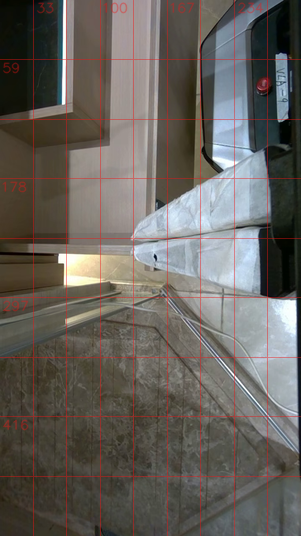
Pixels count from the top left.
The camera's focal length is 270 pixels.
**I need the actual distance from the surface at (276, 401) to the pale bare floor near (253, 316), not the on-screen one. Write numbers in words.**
Twenty-three centimetres.

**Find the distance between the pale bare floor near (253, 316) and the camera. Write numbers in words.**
Seventy-five centimetres.

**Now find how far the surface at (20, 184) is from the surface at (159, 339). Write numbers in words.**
Fifty-seven centimetres.

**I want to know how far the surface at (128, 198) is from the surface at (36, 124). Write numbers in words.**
Twenty-four centimetres.

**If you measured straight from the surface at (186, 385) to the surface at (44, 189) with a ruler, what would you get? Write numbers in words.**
Sixty-seven centimetres.

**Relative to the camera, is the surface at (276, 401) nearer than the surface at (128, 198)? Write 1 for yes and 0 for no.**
0

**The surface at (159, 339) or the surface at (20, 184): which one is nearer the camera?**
The surface at (20, 184).

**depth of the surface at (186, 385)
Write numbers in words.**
Eighty centimetres.

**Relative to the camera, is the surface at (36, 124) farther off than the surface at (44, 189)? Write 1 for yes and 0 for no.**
0

